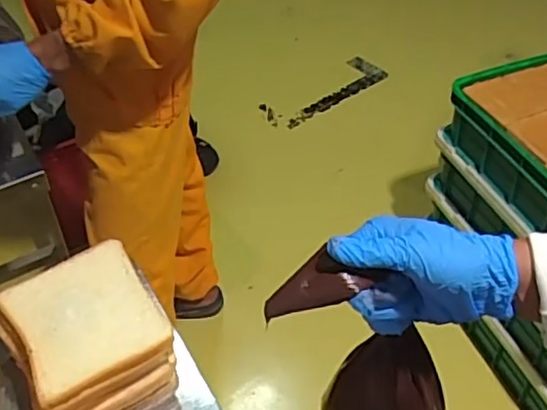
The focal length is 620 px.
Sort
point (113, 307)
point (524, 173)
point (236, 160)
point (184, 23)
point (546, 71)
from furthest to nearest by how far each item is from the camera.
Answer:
point (236, 160), point (546, 71), point (524, 173), point (184, 23), point (113, 307)

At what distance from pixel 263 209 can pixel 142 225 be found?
1038 mm

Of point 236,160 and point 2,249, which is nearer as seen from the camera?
point 2,249

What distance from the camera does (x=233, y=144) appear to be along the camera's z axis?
2.040 meters

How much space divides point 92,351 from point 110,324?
1.17 inches

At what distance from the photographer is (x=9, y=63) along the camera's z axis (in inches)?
31.40

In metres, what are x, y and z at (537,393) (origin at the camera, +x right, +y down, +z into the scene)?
(0.549, 0.389, 1.360)

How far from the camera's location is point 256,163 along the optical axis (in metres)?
2.091

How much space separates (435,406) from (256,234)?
156.5 centimetres

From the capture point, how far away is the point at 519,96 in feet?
4.170

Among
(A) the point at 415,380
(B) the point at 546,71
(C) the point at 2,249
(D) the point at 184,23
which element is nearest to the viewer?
(A) the point at 415,380

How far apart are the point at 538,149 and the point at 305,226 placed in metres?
1.104

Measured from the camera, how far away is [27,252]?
1512 millimetres

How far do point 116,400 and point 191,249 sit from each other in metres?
0.930

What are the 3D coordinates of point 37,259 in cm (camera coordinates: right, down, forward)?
(-58.7, 13.3, 152.9)

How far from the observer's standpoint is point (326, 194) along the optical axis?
88.24 inches

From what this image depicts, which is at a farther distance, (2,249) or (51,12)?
(2,249)

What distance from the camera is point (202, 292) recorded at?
157.1 centimetres

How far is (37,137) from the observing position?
1596mm

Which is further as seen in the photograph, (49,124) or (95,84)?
(49,124)

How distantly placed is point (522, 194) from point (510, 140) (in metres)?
0.113

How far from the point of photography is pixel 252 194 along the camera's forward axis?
6.864 ft

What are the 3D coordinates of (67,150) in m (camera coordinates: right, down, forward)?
(-0.557, -0.149, 1.640)
